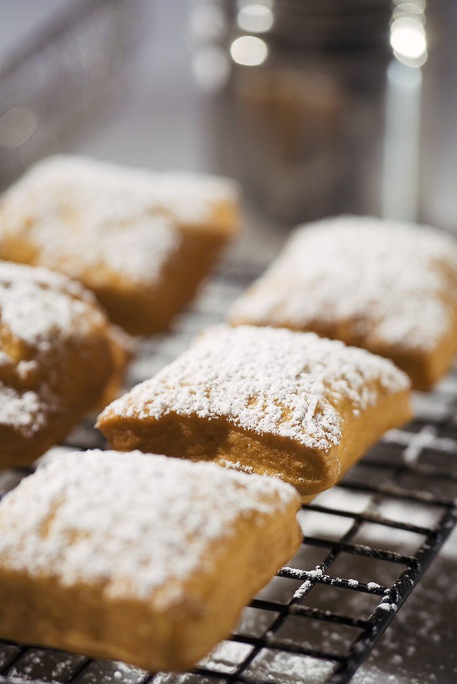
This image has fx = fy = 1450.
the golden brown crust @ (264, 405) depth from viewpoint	33.2 centimetres
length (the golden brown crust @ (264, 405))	7.2 centimetres
